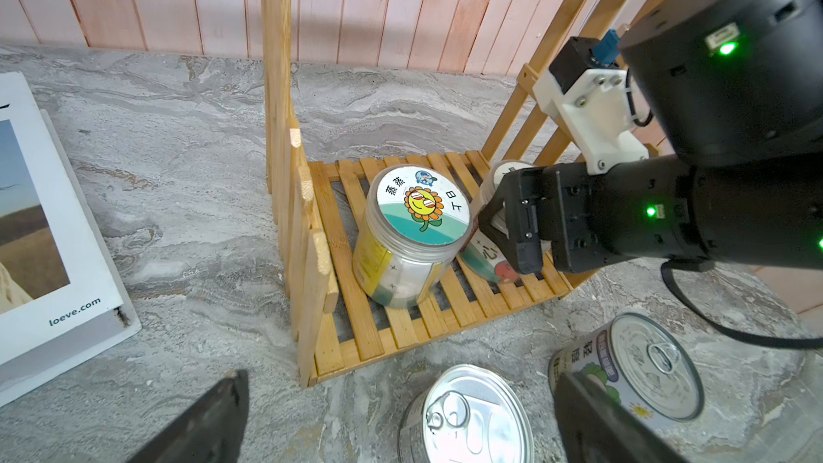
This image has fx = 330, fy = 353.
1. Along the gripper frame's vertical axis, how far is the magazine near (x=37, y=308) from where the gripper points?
Down: 5.8 centimetres.
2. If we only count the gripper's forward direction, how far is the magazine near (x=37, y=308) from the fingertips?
About 8.9 centimetres.
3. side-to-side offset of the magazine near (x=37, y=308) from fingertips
Left: 22.4 centimetres.
